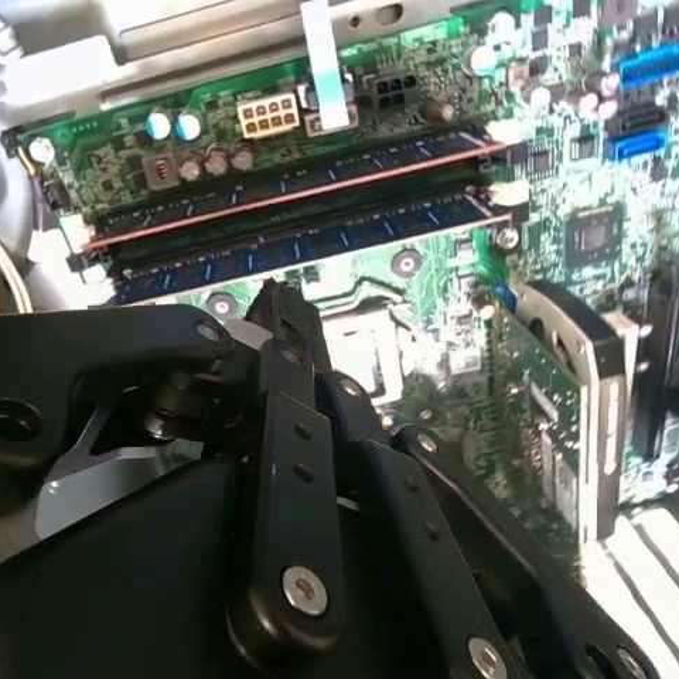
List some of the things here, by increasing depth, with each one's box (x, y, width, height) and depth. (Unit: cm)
- blue RAM stick: [96, 132, 408, 114]; 17.9 cm
- blue RAM stick: [112, 188, 400, 116]; 18.5 cm

